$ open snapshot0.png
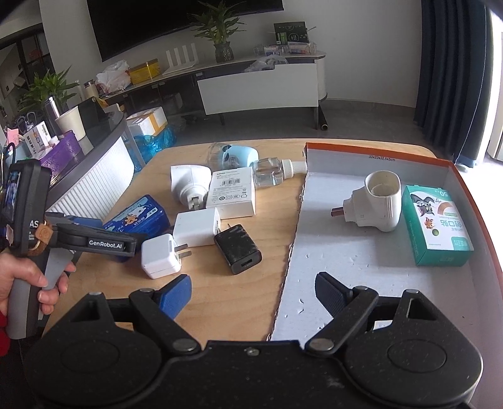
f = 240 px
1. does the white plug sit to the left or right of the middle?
Left
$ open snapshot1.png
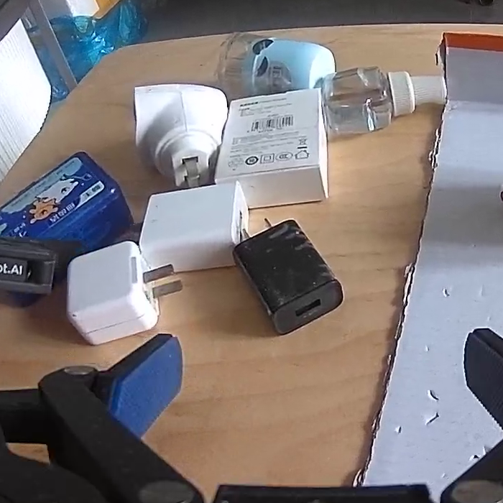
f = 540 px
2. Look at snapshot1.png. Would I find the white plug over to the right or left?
Left
